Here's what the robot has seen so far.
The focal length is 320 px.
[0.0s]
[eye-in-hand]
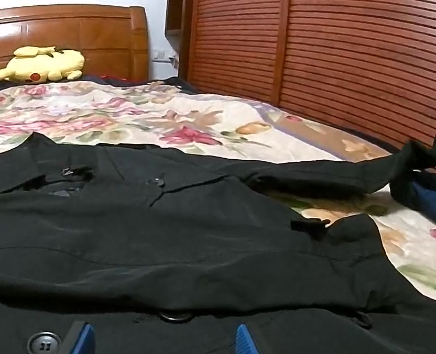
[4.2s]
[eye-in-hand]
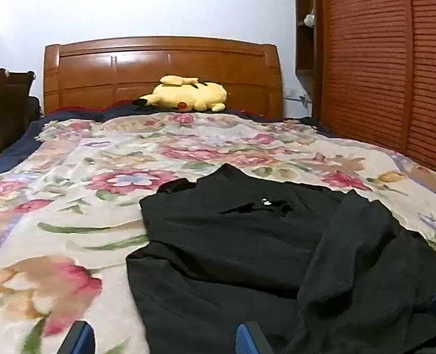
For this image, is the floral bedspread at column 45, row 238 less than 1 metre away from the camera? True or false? True.
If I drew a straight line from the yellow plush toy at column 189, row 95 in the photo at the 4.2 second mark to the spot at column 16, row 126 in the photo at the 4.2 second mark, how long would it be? 0.895 metres.
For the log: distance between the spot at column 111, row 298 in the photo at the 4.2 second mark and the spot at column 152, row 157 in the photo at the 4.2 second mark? 0.672 metres.
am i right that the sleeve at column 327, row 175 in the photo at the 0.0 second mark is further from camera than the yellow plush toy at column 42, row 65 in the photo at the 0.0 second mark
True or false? False.
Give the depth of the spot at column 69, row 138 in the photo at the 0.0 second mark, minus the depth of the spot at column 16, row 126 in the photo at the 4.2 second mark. -0.594 metres.
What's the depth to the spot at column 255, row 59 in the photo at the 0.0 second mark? 1.279 metres.
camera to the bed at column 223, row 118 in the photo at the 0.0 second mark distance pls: 0.871 metres.
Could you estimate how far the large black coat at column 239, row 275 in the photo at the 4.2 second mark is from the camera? 0.335 metres.
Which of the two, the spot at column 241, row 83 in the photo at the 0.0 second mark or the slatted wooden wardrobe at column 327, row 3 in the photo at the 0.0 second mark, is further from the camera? The spot at column 241, row 83 in the photo at the 0.0 second mark.
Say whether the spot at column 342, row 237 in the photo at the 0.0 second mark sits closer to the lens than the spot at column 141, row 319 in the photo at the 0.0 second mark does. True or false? False.
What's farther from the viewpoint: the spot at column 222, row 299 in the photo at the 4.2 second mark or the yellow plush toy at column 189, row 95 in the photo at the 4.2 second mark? The yellow plush toy at column 189, row 95 in the photo at the 4.2 second mark.
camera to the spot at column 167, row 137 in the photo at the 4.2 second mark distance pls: 1.338 metres.
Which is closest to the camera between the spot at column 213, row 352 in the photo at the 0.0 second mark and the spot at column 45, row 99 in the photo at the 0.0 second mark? The spot at column 213, row 352 in the photo at the 0.0 second mark.
